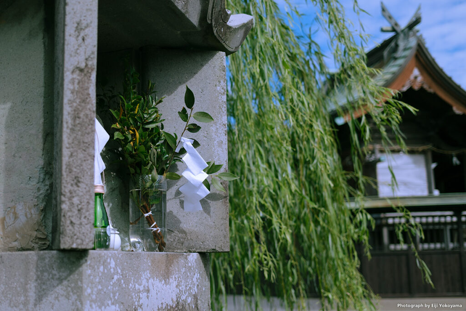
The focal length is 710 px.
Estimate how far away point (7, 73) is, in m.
1.784
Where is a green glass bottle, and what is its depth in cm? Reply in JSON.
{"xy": [100, 220], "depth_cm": 173.0}
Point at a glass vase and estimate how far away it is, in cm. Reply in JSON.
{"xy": [147, 213], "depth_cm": 188.6}
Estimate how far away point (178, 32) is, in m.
1.940
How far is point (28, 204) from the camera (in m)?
1.681
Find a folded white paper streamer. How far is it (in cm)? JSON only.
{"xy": [193, 176], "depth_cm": 191.4}
